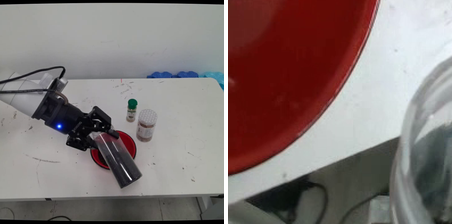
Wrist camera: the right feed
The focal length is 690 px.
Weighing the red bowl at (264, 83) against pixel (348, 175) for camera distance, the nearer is the red bowl at (264, 83).
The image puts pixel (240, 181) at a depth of 36 cm.
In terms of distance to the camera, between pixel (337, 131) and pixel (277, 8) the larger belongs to pixel (337, 131).
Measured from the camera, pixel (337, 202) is 140 cm away.
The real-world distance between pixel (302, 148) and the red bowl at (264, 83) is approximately 10 cm.
